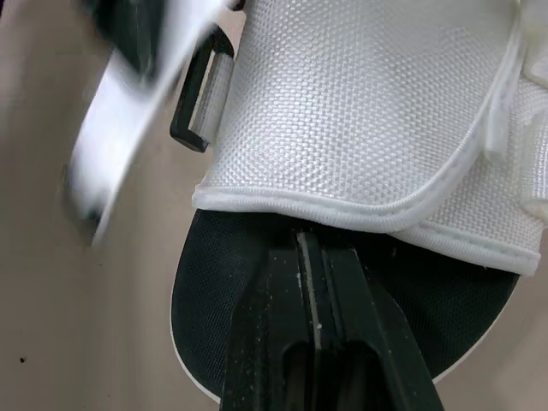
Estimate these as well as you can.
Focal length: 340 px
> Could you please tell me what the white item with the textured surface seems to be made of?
Woven mesh fabric
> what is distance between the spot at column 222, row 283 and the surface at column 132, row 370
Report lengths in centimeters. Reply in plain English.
Roughly 4.4 cm in a straight line.
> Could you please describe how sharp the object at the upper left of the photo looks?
Blurry and out of focus
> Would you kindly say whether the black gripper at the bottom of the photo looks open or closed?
The gripper looks closed, with its jaws together.
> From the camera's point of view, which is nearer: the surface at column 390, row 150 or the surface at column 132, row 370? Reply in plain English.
The surface at column 390, row 150.
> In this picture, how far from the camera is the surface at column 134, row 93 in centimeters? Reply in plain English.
Looks like 6.9 cm.
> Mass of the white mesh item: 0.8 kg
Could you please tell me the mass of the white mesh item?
The white mesh item has a mass of 0.8 kg.
